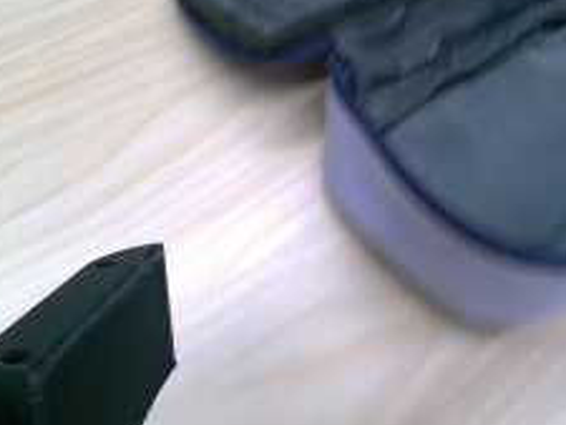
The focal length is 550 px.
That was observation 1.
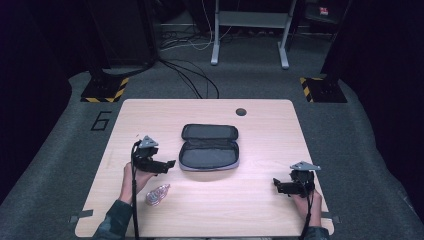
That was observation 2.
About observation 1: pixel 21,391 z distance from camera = 6 cm
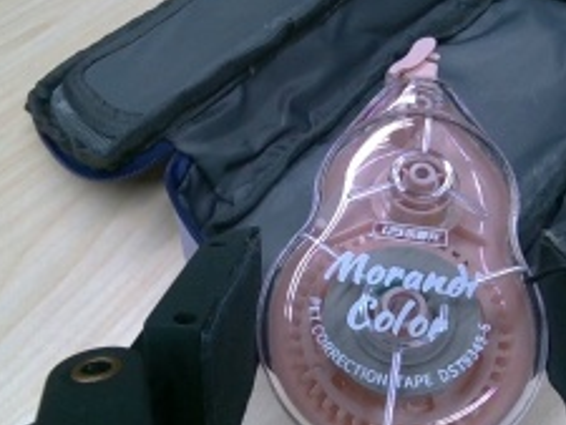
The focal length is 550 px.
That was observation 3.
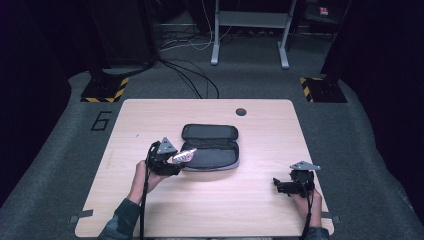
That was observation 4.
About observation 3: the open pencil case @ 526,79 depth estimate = 22 cm
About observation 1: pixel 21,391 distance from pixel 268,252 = 13 cm
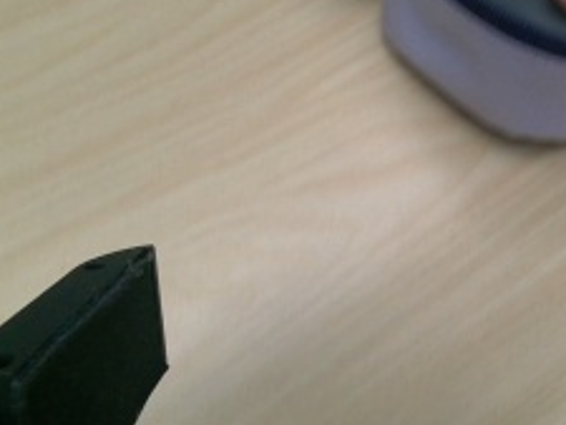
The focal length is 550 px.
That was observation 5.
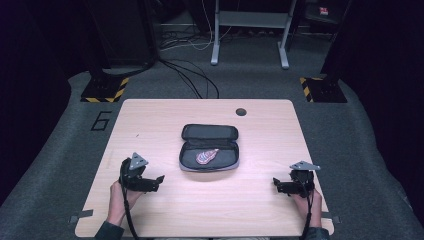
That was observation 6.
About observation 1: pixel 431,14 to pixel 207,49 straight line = 10 cm
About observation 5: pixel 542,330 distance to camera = 15 cm
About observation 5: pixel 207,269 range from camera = 18 cm
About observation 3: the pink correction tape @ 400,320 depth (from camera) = 8 cm
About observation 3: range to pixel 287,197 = 21 cm
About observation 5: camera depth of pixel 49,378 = 7 cm
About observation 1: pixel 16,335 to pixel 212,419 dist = 10 cm
